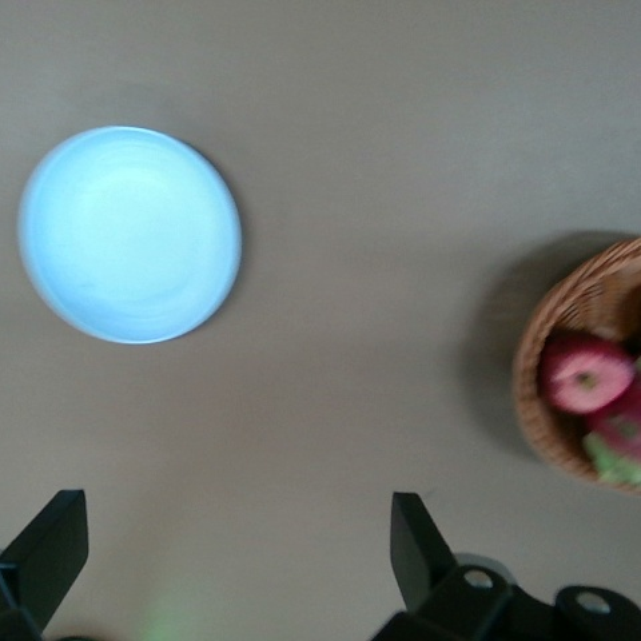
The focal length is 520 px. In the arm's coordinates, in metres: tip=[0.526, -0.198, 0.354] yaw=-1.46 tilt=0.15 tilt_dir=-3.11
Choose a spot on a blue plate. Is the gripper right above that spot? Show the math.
Blue plate: pixel (128, 227)
Going straight down, the gripper lands at: (264, 304)
Error right in the image ~ -0.127 m
Error up in the image ~ 0.079 m
Image right, in the arm's axes = (cos(yaw), sin(yaw)) = (cos(-1.46), sin(-1.46)) = (0.111, -0.994)
Image up, in the arm's axes = (-sin(yaw), cos(yaw)) = (0.994, 0.111)
Move = error right * image right + error up * image up = -0.127 * (0.111, -0.994) + 0.079 * (0.994, 0.111) = (0.064, 0.135) m
Target = tip + move = (0.526, -0.198) + (0.064, 0.135) = (0.590, -0.063) m
Distance to move = sqrt(0.064**2 + 0.135**2) = 0.149 m
Lined up (within 0.02 m)? 0.149 >= 0.02, so no
